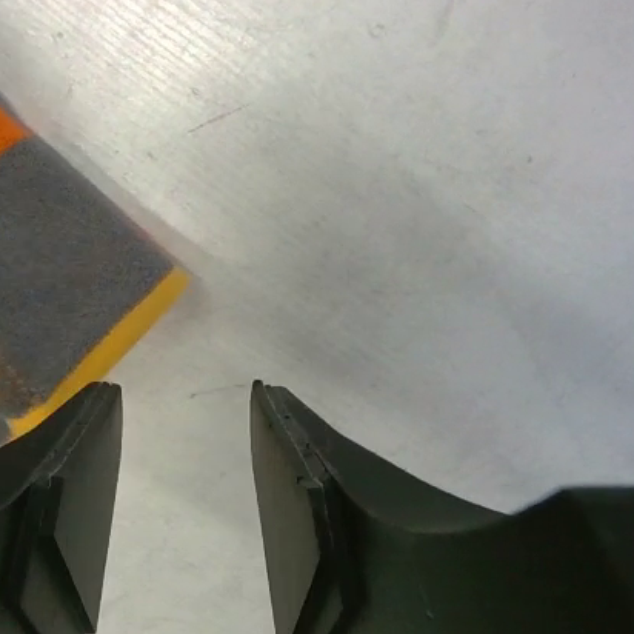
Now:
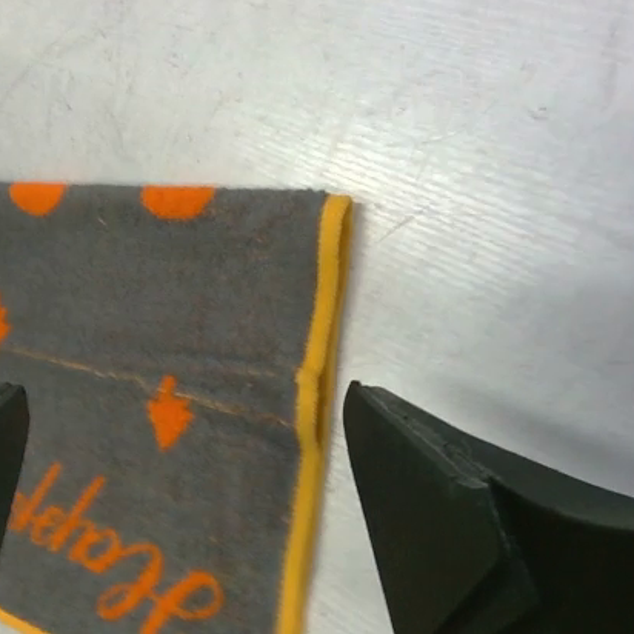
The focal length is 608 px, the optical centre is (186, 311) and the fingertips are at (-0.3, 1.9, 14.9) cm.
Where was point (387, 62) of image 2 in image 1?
out of view
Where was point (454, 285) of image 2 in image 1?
[256, 196]
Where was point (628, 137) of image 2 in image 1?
[443, 82]
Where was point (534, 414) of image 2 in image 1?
[301, 330]
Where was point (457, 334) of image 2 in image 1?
[250, 247]
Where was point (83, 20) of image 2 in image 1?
out of view
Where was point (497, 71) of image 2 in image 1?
out of view
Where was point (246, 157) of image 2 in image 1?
out of view
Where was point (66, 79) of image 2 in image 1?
out of view
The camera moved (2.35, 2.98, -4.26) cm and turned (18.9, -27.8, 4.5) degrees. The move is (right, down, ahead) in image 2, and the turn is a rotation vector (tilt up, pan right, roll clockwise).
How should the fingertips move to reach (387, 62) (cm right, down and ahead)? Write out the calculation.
In image 1: out of view, so can't triangulate
Estimated depth ≈ 23.1 cm
Right of the camera ≈ 7.7 cm
Down from the camera ≈ -9.6 cm
Offset = (right, down, depth) - fingertips = (7.7, -9.6, 23.1) - (-0.3, 1.9, 14.9) = (8.0, -11.5, 8.2) cm
Is that point where the fingertips would close? no
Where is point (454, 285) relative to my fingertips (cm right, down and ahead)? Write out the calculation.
In image 1: (256, 196)
Lens distortion: small
Without the rotation = (256, 196) rotated by (-18.9, 27.8, -4.5) degrees = (598, 380)
Disparity in x = 598 - 454 = 144 px
Pixels from centre = 598 - 186 = 412 px
Depth = (focal length * move right - pixels from centre * move ahead) / disparity = (608 * 2.35 - 412 * (-4.26)) / 144 = (1428.8 - (-1755.12)) / 144 = 3183.92 / 144 = 22.1 cm
Right of the camera = (x - centre x) * depth / focal length = (454 - 186) * 22.1 / 608 = 9.7 cm
Down from the camera = (y - centre y) * depth / focal length = (285 - 311) * 22.1 / 608 = -0.9 cm
Offset = (right, down, depth) - fingertips = (9.7, -0.9, 22.1) - (-0.3, 1.9, 14.9) = (10.0, -2.8, 7.2) cm
Is that point where the fingertips would close? no
